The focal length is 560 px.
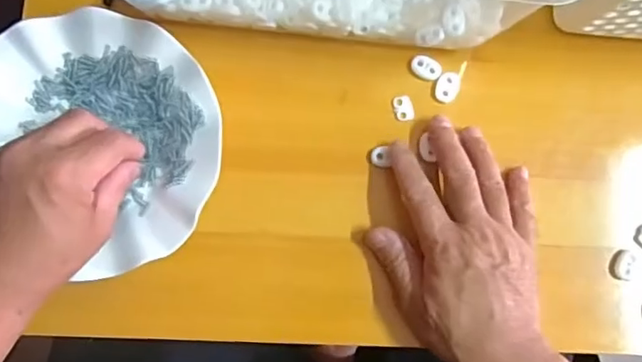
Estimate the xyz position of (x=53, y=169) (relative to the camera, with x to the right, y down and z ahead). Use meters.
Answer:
(-0.149, -0.006, 0.314)

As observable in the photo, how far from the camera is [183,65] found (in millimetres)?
397

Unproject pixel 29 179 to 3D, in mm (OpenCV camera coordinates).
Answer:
(-160, -1, 310)

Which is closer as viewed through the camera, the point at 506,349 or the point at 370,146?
the point at 506,349

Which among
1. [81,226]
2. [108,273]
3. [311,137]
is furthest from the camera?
[311,137]

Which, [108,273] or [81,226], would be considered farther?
[108,273]

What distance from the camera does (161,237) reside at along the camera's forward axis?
0.382m

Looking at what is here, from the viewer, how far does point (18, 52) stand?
15.59 inches

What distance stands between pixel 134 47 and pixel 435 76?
0.219 m

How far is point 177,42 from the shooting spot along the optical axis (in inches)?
15.63

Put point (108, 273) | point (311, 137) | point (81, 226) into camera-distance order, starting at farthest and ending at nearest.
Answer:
point (311, 137), point (108, 273), point (81, 226)

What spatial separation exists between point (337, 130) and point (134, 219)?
15.8cm

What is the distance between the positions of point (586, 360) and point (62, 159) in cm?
76.6

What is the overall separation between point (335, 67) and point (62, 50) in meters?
0.196

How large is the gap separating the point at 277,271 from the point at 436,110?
0.543 feet

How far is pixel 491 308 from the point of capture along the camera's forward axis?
348 millimetres

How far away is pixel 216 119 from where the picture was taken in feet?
1.293

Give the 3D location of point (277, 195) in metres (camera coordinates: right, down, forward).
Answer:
(-0.031, 0.010, 0.403)

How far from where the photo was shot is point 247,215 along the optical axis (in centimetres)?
39.5

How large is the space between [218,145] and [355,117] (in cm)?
10.3

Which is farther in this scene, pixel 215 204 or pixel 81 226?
pixel 215 204

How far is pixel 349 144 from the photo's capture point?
41.4cm

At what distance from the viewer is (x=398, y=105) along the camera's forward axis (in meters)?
0.417
